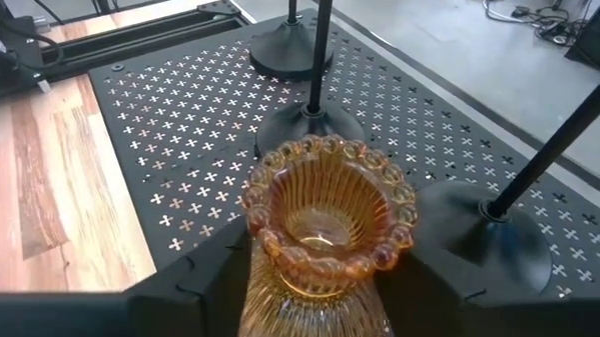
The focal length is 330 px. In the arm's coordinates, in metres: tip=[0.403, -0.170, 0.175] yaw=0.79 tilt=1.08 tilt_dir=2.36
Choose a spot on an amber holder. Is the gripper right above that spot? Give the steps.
Amber holder: at (325, 206)
Where the gripper would land: (311, 229)
Offset right in the image ≈ 0.003 m
Offset up in the image ≈ -0.004 m
Image right, in the arm's axes = (cos(yaw), sin(yaw)) = (cos(0.79), sin(0.79)) = (0.704, 0.710)
Image up, in the arm's axes = (-sin(yaw), cos(yaw)) = (-0.710, 0.704)
Move = offset right · image right + offset up · image up = 0.003 · (0.704, 0.710) + (-0.004) · (-0.710, 0.704) = (0.005, -0.001) m
New position = tip + move = (0.403, -0.170) + (0.005, -0.001) = (0.408, -0.171) m
Distance to move = √(0.005² + (-0.001)²) = 0.005 m
Lined up (within 0.02 m)? 0.005 < 0.02, so yes
